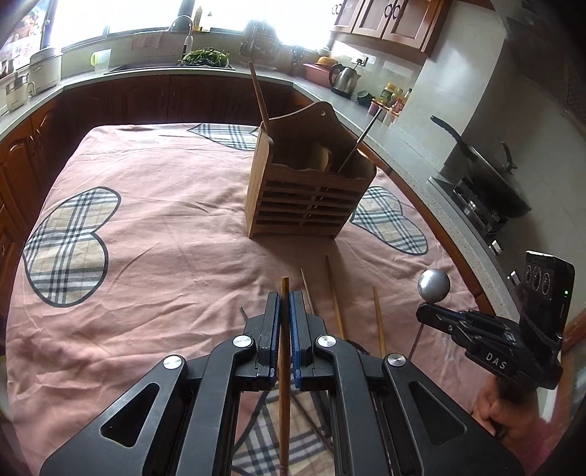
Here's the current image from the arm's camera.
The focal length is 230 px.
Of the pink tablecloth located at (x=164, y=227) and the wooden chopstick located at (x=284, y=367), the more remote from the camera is the pink tablecloth.
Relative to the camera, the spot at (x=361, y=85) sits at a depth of 134.2 cm.
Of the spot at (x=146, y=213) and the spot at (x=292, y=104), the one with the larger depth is the spot at (x=292, y=104).
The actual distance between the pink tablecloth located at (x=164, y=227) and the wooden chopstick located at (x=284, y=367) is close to 24.8 cm.
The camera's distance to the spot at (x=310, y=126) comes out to 27.0 cm.
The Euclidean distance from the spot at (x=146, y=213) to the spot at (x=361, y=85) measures 168.2 cm.
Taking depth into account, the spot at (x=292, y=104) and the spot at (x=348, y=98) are 45.2 cm apart.
